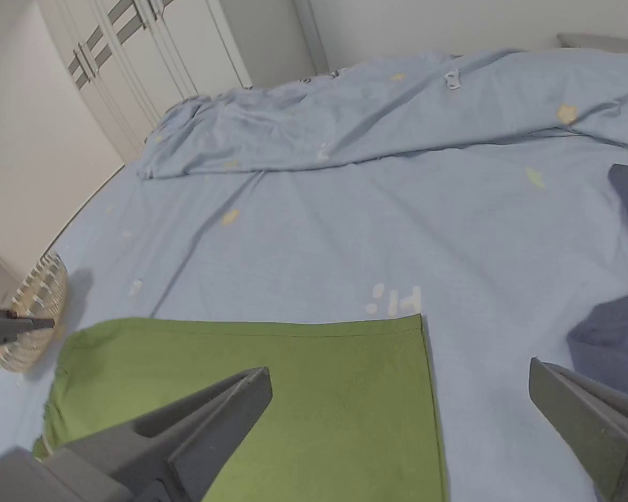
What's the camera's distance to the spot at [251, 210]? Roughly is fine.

About 426mm from the camera.

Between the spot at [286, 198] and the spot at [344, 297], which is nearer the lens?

The spot at [344, 297], I think.

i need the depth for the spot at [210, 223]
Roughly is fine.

448mm or so.

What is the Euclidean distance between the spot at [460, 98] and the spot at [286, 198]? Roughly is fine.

Just about 304mm.

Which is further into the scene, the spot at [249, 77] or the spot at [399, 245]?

That's the spot at [249, 77].

